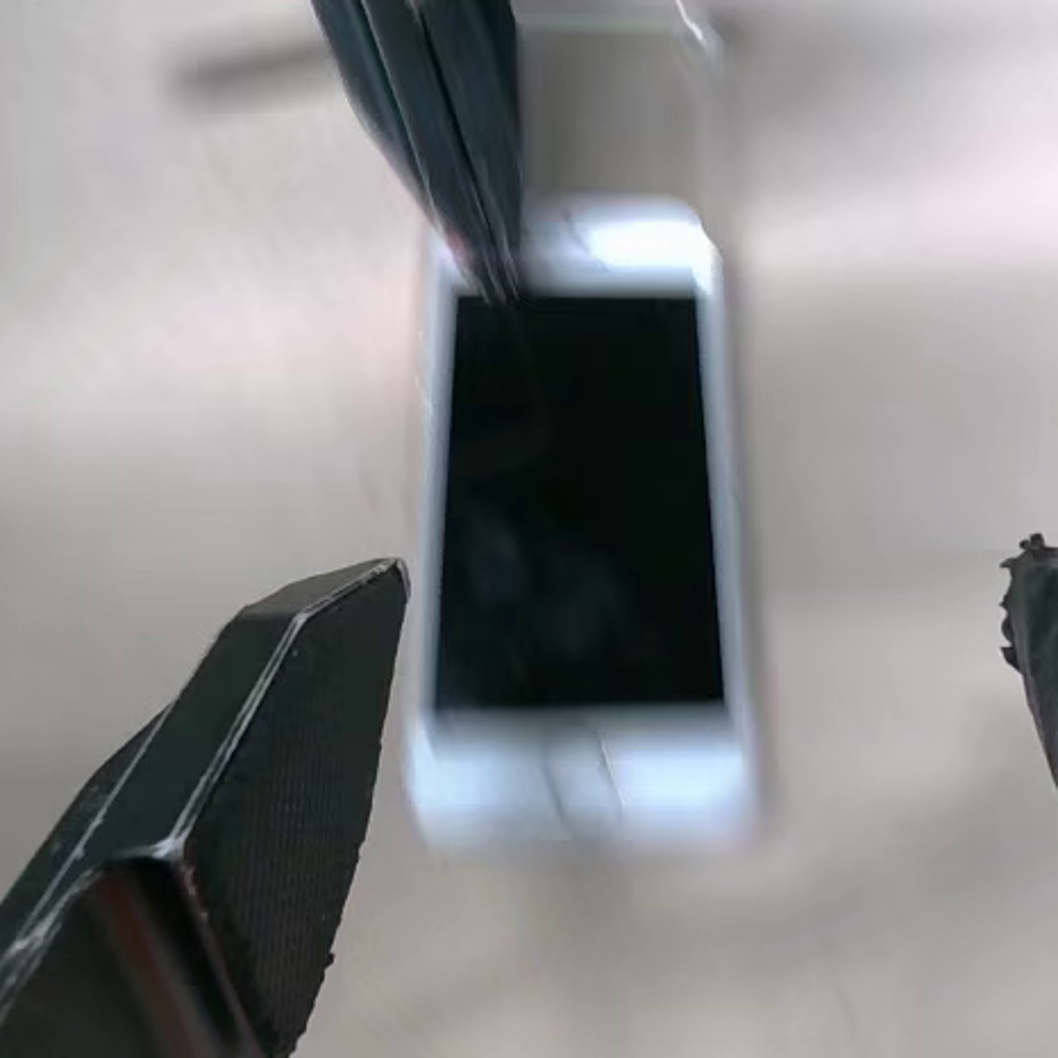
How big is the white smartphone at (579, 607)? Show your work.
Real span ≈ 12.2 cm
Edges: (572, 201), (584, 838)
Span in pixels = √((584 − 572)² + (838 − 201)²) = 637 px
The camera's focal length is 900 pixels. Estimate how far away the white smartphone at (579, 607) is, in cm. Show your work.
Depth = focal length × real span ÷ span in pixels = 900 × 12.2 ÷ 637 = 17.2 cm
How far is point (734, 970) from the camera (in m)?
0.148
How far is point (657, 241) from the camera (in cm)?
18.0
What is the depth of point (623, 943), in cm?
14.9
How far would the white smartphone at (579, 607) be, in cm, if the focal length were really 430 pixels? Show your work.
Depth = focal length × real span ÷ span in pixels = 430 × 12.2 ÷ 637 = 8.2 cm
